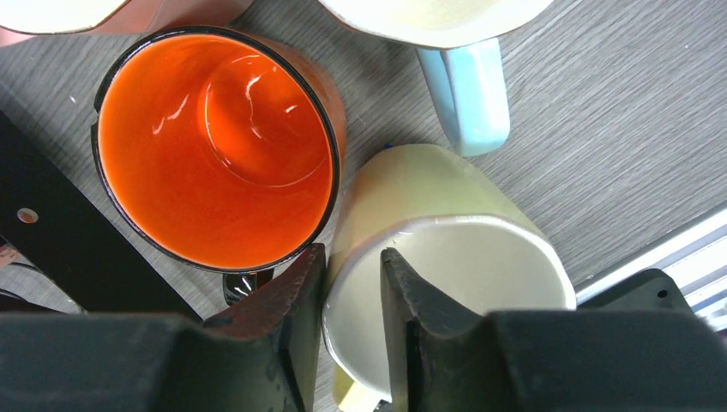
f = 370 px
[request] To avoid the orange cup located at 218,132, does the gripper go right or left?
[reply] right
[request] Imagine the robot picked up the mug located at 425,208 and placed it at the orange cup located at 218,132. Would it have moved the object closer to the camera or farther from the camera?
[reply] farther
[request] Does the orange cup located at 218,132 need to move down or up in the image so that it reaches the mug located at 425,208?
[reply] down
[request] In the picture, would the mug located at 425,208 be moved right or left to get to the orange cup located at 218,132?
[reply] left
